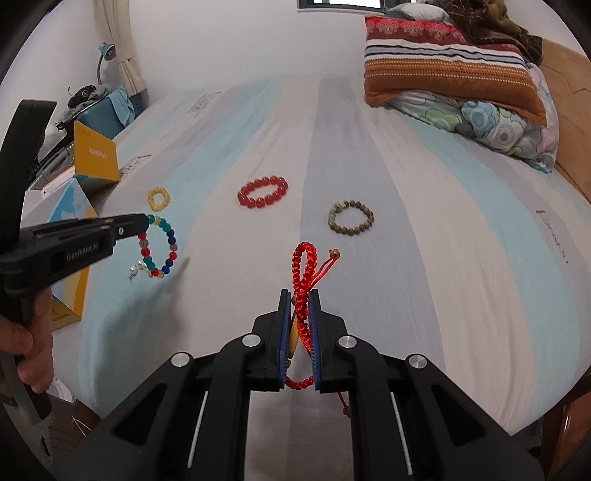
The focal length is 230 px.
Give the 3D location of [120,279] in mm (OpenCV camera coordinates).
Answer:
(-254, 52, 242)

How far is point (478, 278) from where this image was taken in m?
0.216

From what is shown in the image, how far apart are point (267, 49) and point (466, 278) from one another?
1.229 meters

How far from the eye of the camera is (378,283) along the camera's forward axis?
227 millimetres

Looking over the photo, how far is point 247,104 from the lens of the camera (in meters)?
0.735

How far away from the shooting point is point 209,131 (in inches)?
22.96

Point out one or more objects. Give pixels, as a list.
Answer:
- red braided cord bracelet (305, 274)
- multicolor bead bracelet (159, 246)

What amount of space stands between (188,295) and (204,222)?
4.59 inches

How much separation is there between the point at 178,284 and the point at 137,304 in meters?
0.065

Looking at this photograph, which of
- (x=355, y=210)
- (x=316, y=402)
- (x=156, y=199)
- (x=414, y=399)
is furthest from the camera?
(x=156, y=199)

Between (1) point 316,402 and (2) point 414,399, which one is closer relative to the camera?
(2) point 414,399

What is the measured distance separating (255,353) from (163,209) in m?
0.359

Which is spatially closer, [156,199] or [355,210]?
[355,210]

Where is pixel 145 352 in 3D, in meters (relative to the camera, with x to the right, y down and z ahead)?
(-0.168, 0.118, 0.181)

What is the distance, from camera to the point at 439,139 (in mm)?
513

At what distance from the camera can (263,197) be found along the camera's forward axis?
0.334 meters

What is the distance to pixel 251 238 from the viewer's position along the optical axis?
279mm

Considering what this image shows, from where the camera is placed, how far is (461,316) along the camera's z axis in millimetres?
190
